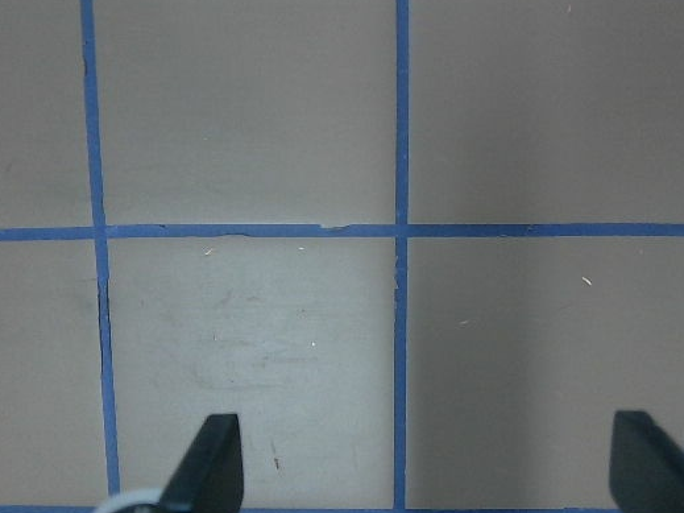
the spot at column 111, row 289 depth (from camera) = 501 millimetres.
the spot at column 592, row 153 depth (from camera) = 472 millimetres.
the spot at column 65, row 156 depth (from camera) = 498 millimetres.
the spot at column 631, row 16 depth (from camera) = 465 millimetres.
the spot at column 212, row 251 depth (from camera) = 495 millimetres.
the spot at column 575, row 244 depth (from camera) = 475 millimetres.
